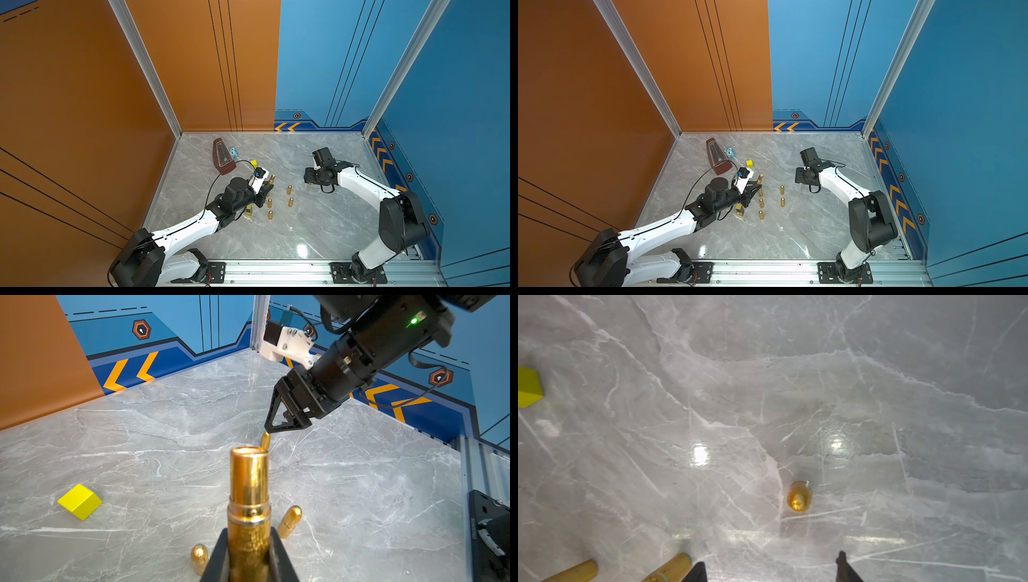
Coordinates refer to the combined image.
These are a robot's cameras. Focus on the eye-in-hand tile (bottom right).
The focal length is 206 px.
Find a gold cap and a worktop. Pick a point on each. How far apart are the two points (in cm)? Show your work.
Gold cap: at (798, 497), depth ~ 13.5 cm
Worktop: at (898, 371), depth ~ 15.9 cm
Gap across the image ~ 11.7 cm
Depth gap = 15.9 - 13.5 = 2.4 cm
Total distance = sqrt(gap across the image**2 + depth gap**2) = sqrt(11.7**2 + 2.4**2) = 11.9 cm
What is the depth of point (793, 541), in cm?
17.2
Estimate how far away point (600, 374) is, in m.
0.211
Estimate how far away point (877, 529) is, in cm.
16.0
